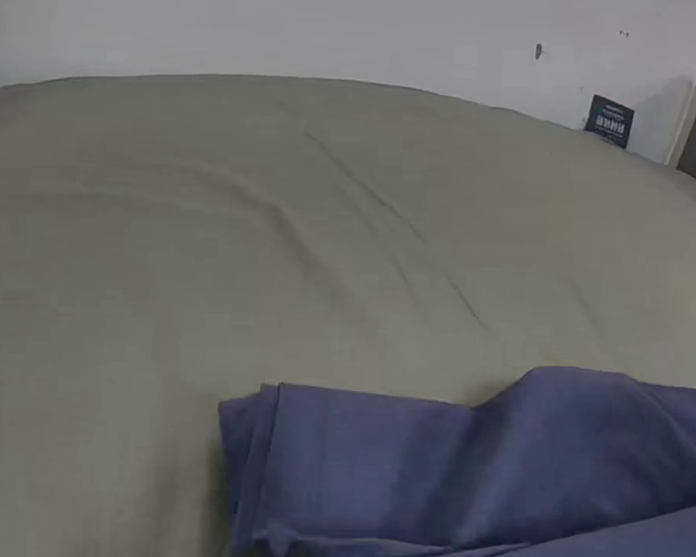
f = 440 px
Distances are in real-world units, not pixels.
So how far is pixel (141, 250) from pixel (156, 553)?
Close to 20.6 centimetres.
How far does the camera sit from pixel (398, 221)?
Roughly 36.1 centimetres from the viewpoint.
Depth to pixel (72, 304), please.
I'd say 22.5 centimetres.
Relative to the camera, is pixel (156, 553) farther off than pixel (219, 19)? True or false?
false
Depth reading at pixel (141, 250)?
Around 27.8 centimetres.
Along the viewing direction, how far away is pixel (186, 254)?
27.9 centimetres from the camera.
